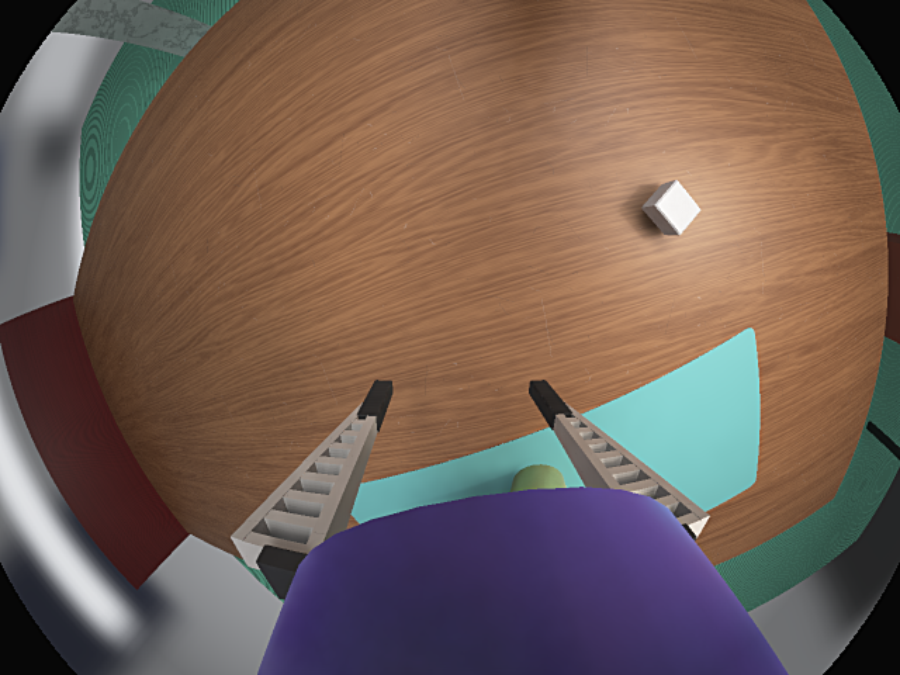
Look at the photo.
The separation between the fingertips and the block measures 0.177m.
The distance separating the surface at (535,139) from the fingertips is 0.178m.
Taken left-right from the claw, the surface at (750,276) is located 0.247m to the right.
The surface at (750,276) lies ahead of the gripper tips, along the gripper axis, by 0.031m.
Measured in the wrist cam image, the surface at (363,142)'s vertical distance from the end effector's aim line is 0.163m up.
